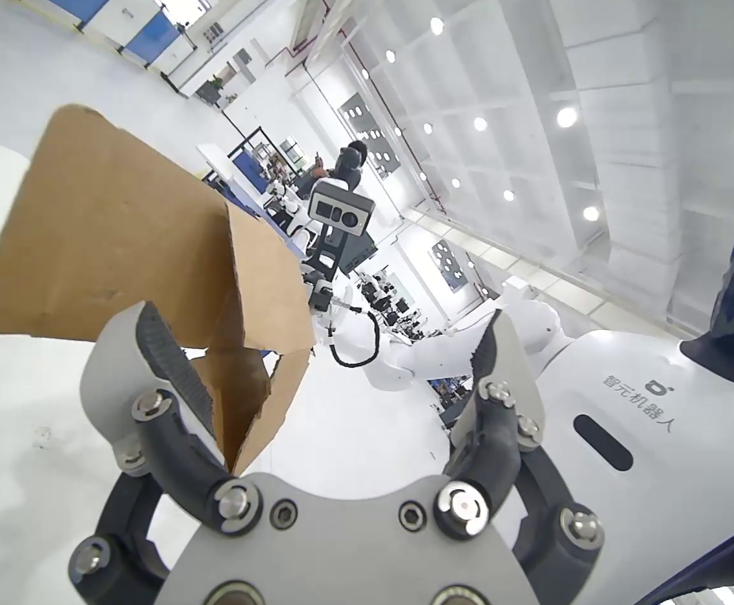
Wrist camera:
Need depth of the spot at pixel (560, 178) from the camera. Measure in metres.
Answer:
Estimated at 7.274 m.
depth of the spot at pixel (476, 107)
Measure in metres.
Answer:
The camera is 7.402 m from the spot at pixel (476, 107).
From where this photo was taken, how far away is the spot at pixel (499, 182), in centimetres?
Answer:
Maybe 839.9 cm.
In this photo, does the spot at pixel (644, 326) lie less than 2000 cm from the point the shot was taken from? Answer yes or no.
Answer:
Yes.
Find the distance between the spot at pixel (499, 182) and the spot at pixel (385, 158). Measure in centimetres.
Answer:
approx 326.0 cm
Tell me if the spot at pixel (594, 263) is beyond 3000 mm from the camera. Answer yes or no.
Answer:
Yes.
